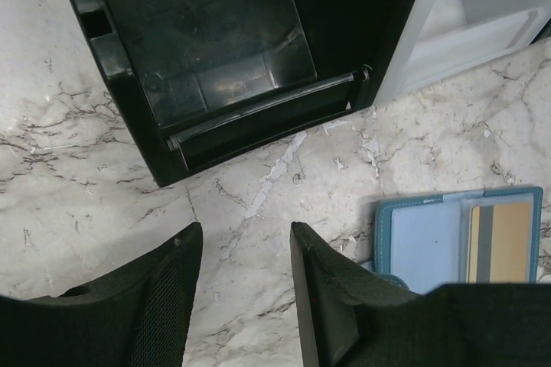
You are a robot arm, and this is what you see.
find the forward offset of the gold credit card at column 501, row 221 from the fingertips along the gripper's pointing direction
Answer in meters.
about 0.052 m

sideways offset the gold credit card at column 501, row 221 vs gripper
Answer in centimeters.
18.3 cm right

